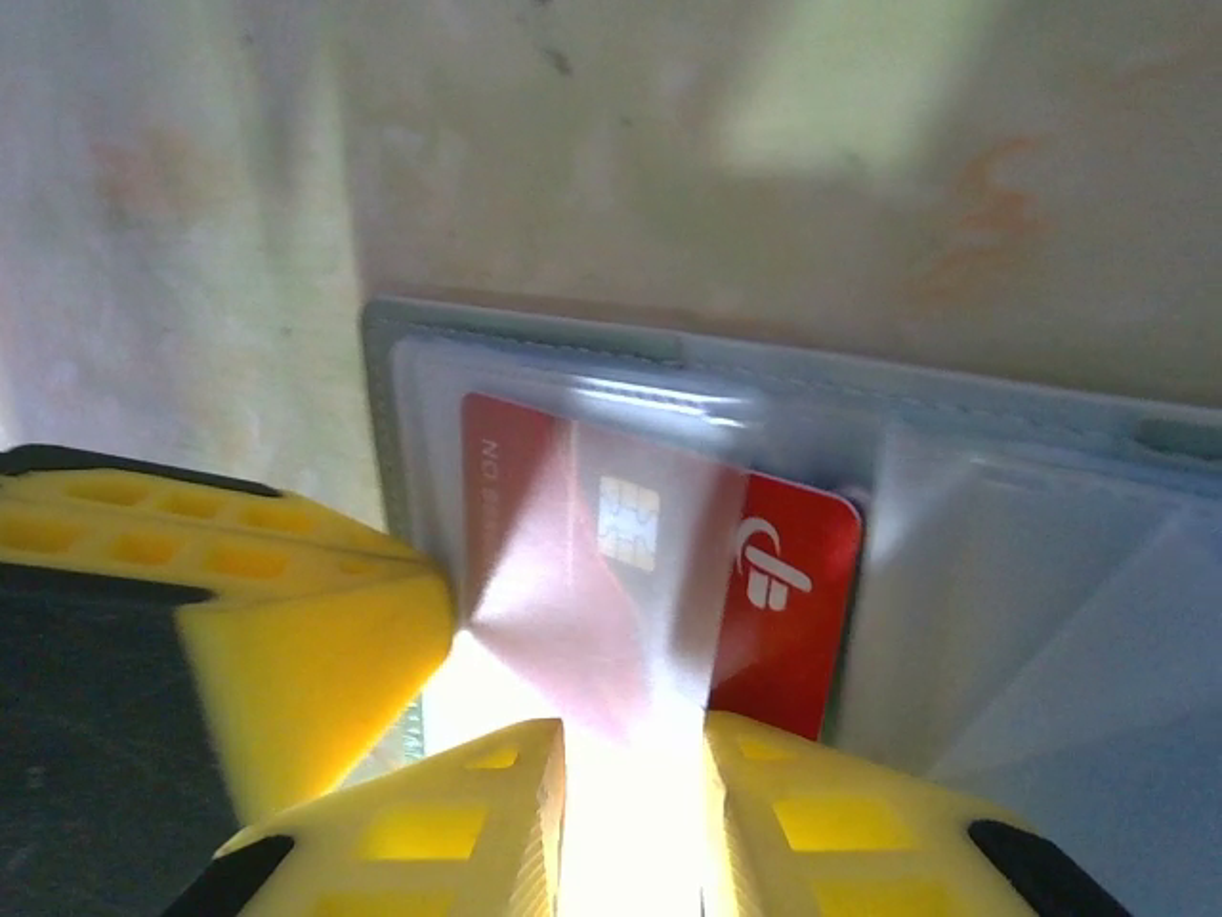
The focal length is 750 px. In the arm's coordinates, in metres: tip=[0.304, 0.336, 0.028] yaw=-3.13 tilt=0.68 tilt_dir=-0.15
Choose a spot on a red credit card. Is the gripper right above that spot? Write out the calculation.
Red credit card: at (783, 640)
Where the gripper would land: (658, 725)
Gap right in the image ~ 0.016 m
Gap up in the image ~ 0.019 m
Image right, in the arm's axes = (cos(yaw), sin(yaw)) = (cos(-3.13), sin(-3.13)) = (-1.000, -0.012)
Image up, in the arm's axes = (-sin(yaw), cos(yaw)) = (0.012, -1.000)
Move = gap right * image right + gap up * image up = 0.016 * (-1.000, -0.012) + 0.019 * (0.012, -1.000) = (-0.016, -0.019) m
Target = tip + move = (0.304, 0.336) + (-0.016, -0.019) = (0.288, 0.317) m
Length of the move = sqrt((-0.016)**2 + (-0.019)**2) = 0.025 m
Lined up (within 0.02 m)? 0.025 >= 0.02, so no
